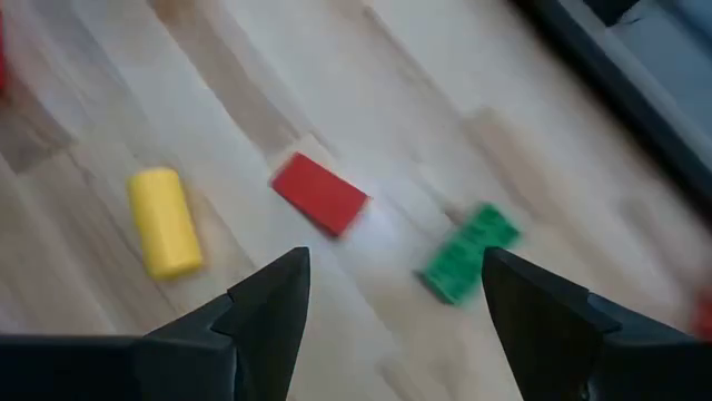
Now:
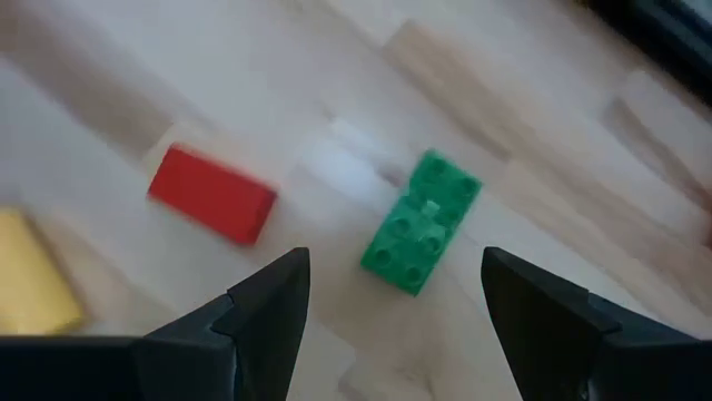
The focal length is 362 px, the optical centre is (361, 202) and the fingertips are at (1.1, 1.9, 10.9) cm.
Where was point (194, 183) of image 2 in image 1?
[309, 184]
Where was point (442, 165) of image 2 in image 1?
[494, 214]
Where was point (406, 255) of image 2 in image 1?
[456, 273]
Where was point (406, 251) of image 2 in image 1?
[457, 270]
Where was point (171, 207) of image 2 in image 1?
[284, 198]
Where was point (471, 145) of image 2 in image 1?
[516, 205]
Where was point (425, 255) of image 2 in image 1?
[469, 274]
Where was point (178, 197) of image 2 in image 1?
[292, 192]
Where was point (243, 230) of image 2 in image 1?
[338, 225]
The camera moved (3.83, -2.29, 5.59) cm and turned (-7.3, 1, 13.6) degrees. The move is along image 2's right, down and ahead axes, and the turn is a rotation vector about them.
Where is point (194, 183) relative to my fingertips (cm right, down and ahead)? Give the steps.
In image 1: (309, 184)
Lens distortion: small
With the camera's turn undone = (309, 184) rotated by (7.3, -1, -13.6) degrees = (294, 151)
Shift in x = 294 − 194 = 100 px
Pixels from centre = 294 − 361 = -67 px
Depth = (focal length × move right − pixels from centre × move ahead) ÷ shift = (362 × 3.83 − (-67) × 5.59) ÷ 100 = (1386.46 − (-374.53)) ÷ 100 = 1760.99 ÷ 100 = 17.6 cm
Right of the camera = (x − centre x) × depth ÷ focal length = (194 − 361) × 17.6 ÷ 362 = -8.1 cm
Down from the camera = (y − centre y) × depth ÷ focal length = (183 − 202) × 17.6 ÷ 362 = -0.9 cm
From the fingertips = (right, down, depth) − fingertips = (-8.1, -0.9, 17.6) − (1.1, 1.9, 10.9) = (-9.2, -2.8, 6.7) cm
Between the fingers? no
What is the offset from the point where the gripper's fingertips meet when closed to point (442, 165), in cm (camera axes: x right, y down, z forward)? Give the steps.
In image 1: (494, 214)
Lens distortion: small
With the camera's turn undone = (494, 214) rotated by (7.3, -1, -13.6) degrees = (482, 137)
Shift in x = 482 − 442 = 40 px
Pixels from centre = 482 − 361 = 121 px
Depth = (focal length × move right − pixels from centre × move ahead) ÷ shift = (362 × 3.83 − 121 × 5.59) ÷ 40 = (1386.46 − 676.39) ÷ 40 = 710.07 ÷ 40 = 17.8 cm
Right of the camera = (x − centre x) × depth ÷ focal length = (442 − 361) × 17.8 ÷ 362 = 4.0 cm
Down from the camera = (y − centre y) × depth ÷ focal length = (165 − 202) × 17.8 ÷ 362 = -1.8 cm
From the fingertips = (right, down, depth) − fingertips = (4.0, -1.8, 17.8) − (1.1, 1.9, 10.9) = (2.9, -3.7, 6.9) cm
Between the fingers? no
